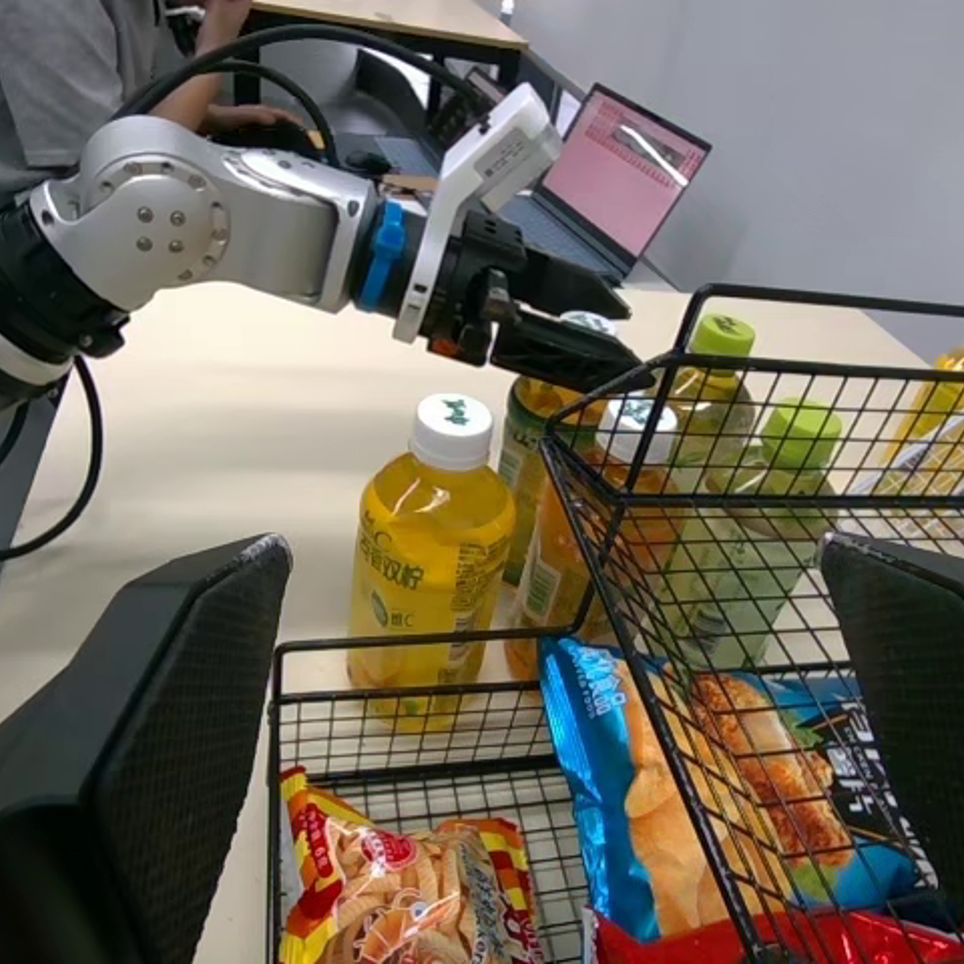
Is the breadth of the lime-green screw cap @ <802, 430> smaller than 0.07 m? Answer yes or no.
Yes.

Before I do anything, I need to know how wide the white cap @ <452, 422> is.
0.030 m.

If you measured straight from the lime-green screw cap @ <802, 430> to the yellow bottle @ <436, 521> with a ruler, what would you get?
0.169 m.

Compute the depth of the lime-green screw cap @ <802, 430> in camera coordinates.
0.347 m.

